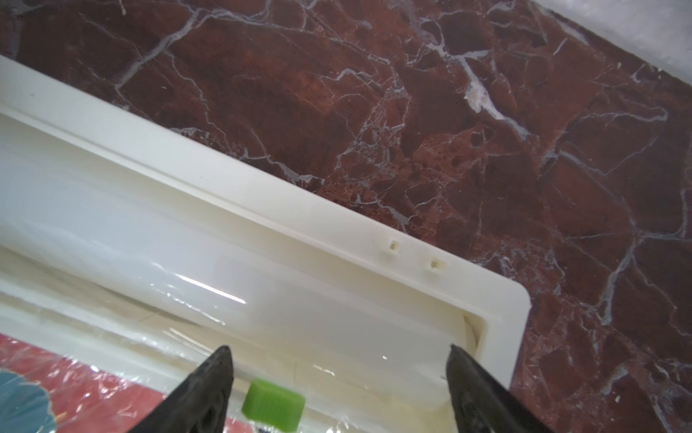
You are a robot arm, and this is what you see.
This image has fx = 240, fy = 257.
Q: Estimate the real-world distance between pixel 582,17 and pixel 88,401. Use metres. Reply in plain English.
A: Estimated: 0.484 m.
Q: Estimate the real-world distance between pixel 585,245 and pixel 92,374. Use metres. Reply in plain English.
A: Estimated: 0.369 m.
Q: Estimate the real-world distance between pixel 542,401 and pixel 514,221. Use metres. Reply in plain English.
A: Estimated: 0.134 m.
